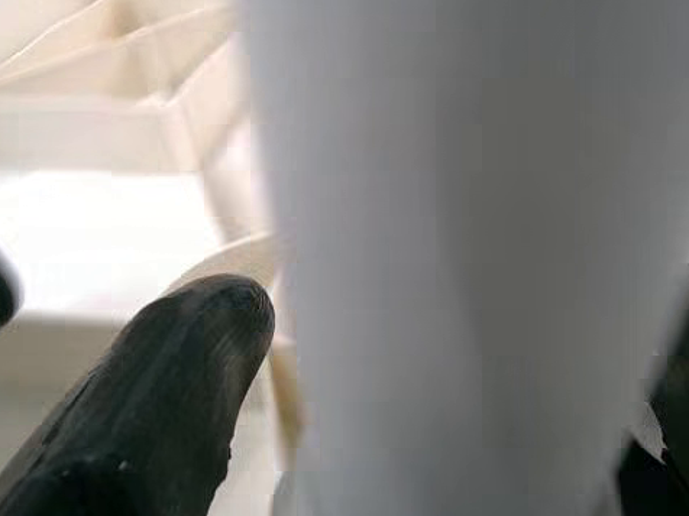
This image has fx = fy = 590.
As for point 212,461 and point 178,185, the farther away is point 178,185.
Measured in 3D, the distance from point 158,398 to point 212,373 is 10 millimeters.
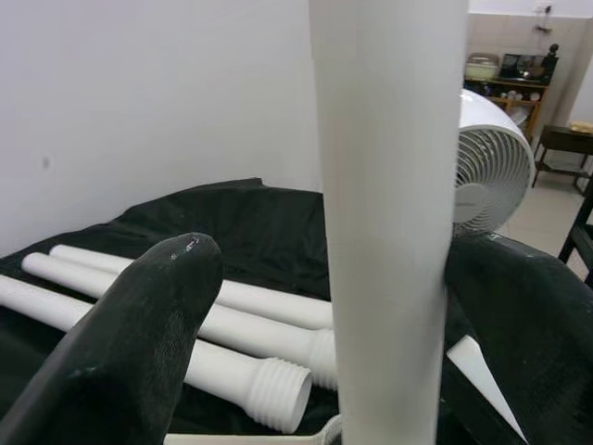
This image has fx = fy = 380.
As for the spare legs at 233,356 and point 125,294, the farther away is the spare legs at 233,356.
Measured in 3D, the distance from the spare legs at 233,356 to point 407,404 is 213 millimeters.
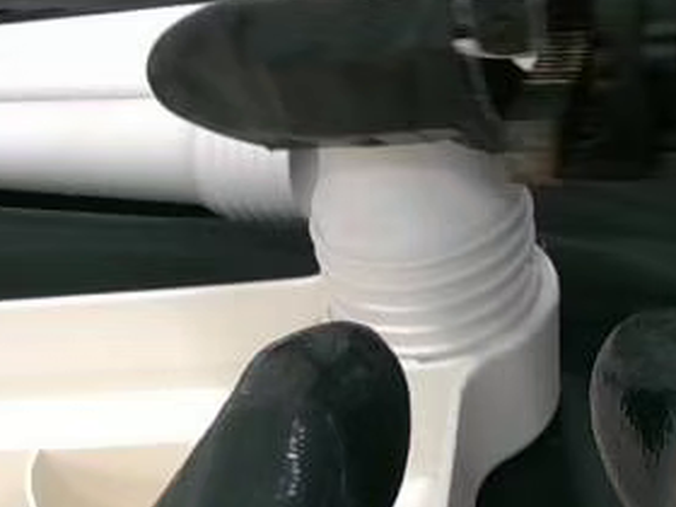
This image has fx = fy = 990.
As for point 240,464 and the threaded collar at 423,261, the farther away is the threaded collar at 423,261.
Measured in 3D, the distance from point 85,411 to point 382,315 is 68 millimeters.
